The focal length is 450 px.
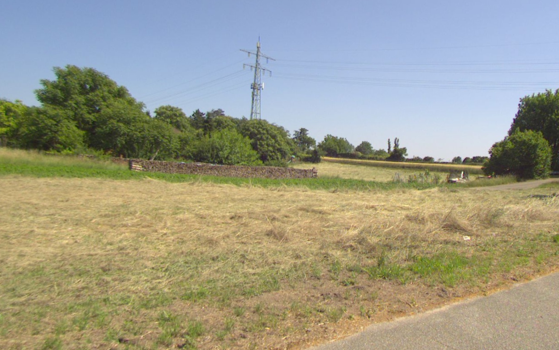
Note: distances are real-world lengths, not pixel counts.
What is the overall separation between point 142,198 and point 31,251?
28.4ft

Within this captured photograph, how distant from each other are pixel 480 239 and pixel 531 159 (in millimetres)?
55822

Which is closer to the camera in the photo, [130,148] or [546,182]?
[546,182]

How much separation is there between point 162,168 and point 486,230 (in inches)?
1595

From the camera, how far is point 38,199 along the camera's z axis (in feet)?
48.1

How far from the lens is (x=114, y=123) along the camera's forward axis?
52.0 metres

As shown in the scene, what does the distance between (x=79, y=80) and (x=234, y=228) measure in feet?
187

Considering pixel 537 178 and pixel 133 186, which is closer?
pixel 133 186

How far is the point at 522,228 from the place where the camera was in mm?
9153

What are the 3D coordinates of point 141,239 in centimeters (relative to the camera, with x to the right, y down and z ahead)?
(-253, 115, 849)

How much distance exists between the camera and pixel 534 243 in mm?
7524

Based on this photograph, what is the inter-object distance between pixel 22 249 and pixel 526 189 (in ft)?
154

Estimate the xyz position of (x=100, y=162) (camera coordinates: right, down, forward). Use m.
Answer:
(-16.37, -1.07, 42.27)

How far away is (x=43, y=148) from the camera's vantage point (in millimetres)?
59034

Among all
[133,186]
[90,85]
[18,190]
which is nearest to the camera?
[18,190]

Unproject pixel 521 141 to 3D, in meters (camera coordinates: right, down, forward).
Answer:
(29.70, -3.99, 53.37)

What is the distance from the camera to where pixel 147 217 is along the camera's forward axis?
10.9 metres

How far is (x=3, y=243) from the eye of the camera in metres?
7.89

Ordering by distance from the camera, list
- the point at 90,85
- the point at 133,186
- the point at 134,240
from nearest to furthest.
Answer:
1. the point at 134,240
2. the point at 133,186
3. the point at 90,85

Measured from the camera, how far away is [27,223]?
9.56 m

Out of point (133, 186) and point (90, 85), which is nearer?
point (133, 186)

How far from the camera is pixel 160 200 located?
52.5 feet

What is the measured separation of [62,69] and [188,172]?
27.9 metres
